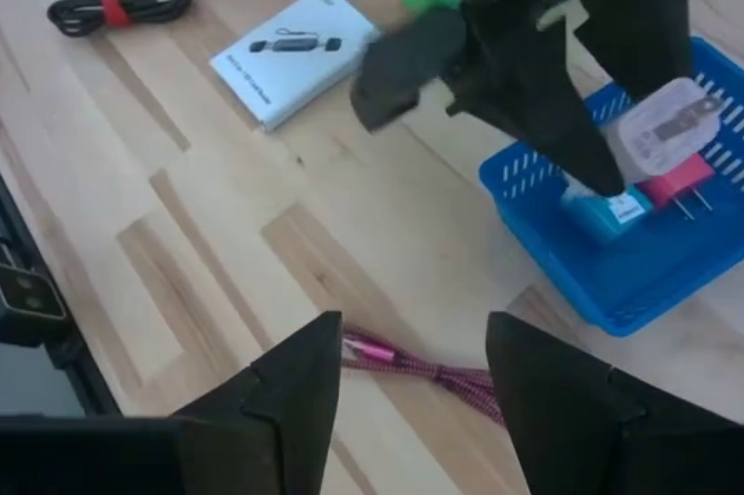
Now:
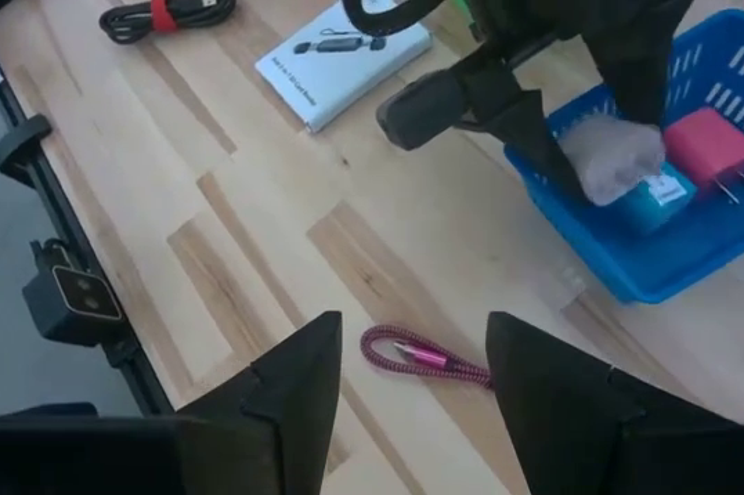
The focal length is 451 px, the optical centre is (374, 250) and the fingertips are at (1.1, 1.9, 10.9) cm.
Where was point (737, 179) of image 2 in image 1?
[691, 196]
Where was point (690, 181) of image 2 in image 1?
[648, 200]
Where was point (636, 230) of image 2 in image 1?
[593, 240]
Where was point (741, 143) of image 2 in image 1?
[697, 163]
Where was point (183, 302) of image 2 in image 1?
[132, 301]
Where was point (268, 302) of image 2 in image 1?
[220, 299]
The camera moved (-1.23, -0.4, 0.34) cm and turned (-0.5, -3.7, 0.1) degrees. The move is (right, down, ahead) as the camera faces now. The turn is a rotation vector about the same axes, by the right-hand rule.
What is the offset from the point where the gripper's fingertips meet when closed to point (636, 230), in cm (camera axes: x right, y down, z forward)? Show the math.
Same point in image 1: (593, 240)
Lens distortion: small
With the camera's turn undone = (593, 240) rotated by (0.5, 3.7, -0.1) degrees = (630, 235)
Shift in x = 630 − 636 = -6 px, too small to triangulate
Depth by eye ≈ 26.5 cm
Right of the camera ≈ 15.6 cm
Down from the camera ≈ -1.2 cm
Offset = (right, down, depth) − fingertips = (15.6, -1.2, 26.5) − (1.1, 1.9, 10.9) = (14.5, -3.1, 15.6) cm
Between the fingers? no
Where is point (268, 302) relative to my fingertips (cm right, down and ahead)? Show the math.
Same point in image 1: (220, 299)
Lens distortion: small
With the camera's turn undone = (220, 299) rotated by (0.5, 3.7, -0.1) degrees = (252, 294)
Shift in x = 252 − 268 = -16 px
Pixels from centre = 252 − 374 = -122 px
Depth = (focal length × move right − pixels from centre × move ahead) / shift = (451 × (-1.23) − (-122) × 0.34) / (-16) = (-554.73 − (-41.48)) / (-16) = -513.25 / (-16) = 32.1 cm
Right of the camera = (x − centre x) × depth / focal length = (268 − 374) × 32.1 / 451 = -7.5 cm
Down from the camera = (y − centre y) × depth / focal length = (302 − 250) × 32.1 / 451 = 3.7 cm
Offset = (right, down, depth) − fingertips = (-7.5, 3.7, 32.1) − (1.1, 1.9, 10.9) = (-8.6, 1.8, 21.2) cm
Between the fingers? no
